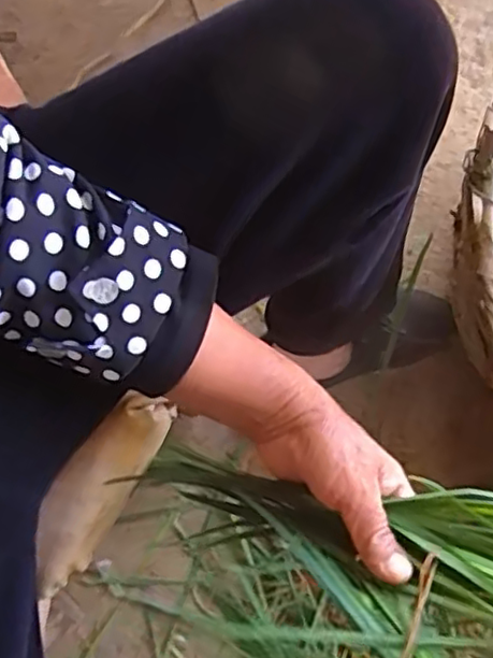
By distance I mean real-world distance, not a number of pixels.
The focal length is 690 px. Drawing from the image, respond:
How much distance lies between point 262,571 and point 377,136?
1.651ft

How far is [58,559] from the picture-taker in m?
0.472

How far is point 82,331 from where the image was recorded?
376 millimetres

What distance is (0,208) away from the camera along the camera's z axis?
344mm

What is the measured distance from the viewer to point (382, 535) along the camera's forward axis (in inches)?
16.35

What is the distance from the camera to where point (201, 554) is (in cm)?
73.9

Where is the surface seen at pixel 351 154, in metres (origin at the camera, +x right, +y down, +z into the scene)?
(0.060, -0.099, 0.380)

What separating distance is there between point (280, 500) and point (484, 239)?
28.3 centimetres

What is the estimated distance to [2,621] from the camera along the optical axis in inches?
15.38

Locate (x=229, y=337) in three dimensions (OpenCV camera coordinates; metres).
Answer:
(-0.010, 0.004, 0.415)

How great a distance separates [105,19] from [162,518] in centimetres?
90.4

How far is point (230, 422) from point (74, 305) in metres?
0.125

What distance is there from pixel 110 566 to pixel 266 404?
1.314ft

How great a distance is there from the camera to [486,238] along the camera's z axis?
1.874 feet

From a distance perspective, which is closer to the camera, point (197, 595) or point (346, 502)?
point (346, 502)

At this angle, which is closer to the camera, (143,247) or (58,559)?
(143,247)

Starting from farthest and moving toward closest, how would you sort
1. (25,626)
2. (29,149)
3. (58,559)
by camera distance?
(58,559)
(25,626)
(29,149)

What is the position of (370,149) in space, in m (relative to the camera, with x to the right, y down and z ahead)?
(0.069, -0.100, 0.375)

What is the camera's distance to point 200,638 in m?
0.720

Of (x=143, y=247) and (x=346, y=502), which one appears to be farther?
(x=346, y=502)

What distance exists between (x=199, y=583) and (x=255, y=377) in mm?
394

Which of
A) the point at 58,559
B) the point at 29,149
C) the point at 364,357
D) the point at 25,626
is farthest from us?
the point at 364,357

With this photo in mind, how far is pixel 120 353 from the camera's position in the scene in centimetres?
38.5
